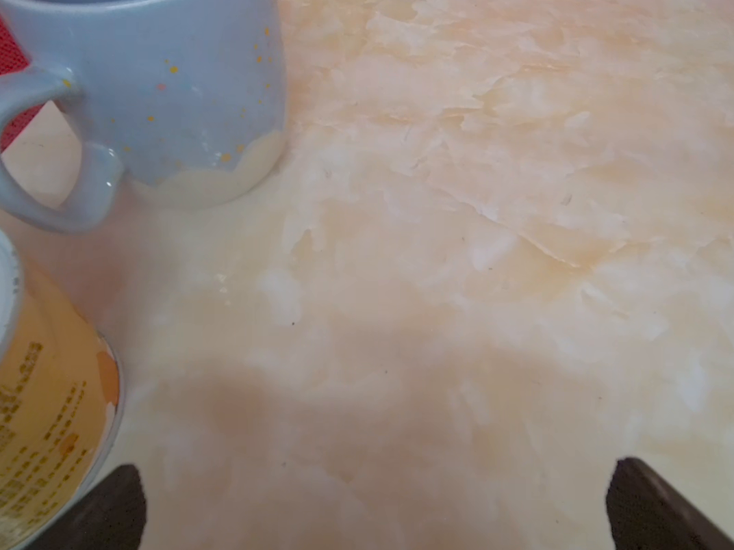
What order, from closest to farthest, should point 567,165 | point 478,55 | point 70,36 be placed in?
point 70,36
point 567,165
point 478,55

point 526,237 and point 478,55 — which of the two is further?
point 478,55

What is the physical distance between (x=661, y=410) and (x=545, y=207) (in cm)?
8.6

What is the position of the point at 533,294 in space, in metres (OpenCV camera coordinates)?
(0.066, 0.006, 0.183)

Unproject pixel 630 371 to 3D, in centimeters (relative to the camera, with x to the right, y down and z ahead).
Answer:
(9.4, 3.1, 16.8)

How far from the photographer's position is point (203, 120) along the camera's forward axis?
15.7 cm

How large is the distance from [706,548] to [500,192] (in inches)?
6.11

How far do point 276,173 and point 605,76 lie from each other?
0.194m

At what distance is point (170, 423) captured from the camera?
15.9 centimetres

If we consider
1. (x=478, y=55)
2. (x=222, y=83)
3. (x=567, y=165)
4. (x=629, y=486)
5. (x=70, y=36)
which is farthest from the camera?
(x=478, y=55)

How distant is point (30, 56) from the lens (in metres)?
0.136

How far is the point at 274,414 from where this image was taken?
0.160 meters

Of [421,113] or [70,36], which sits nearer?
[70,36]

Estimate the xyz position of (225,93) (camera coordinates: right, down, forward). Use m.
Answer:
(-0.049, -0.060, 0.154)

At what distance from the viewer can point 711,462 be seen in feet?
0.504

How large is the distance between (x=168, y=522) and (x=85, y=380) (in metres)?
0.047

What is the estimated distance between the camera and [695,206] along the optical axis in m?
0.206

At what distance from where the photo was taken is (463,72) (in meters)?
0.254

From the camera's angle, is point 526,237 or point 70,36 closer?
point 70,36

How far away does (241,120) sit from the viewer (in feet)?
0.547

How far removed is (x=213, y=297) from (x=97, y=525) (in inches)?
4.05

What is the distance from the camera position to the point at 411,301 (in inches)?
7.13

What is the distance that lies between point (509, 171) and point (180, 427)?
0.170 metres
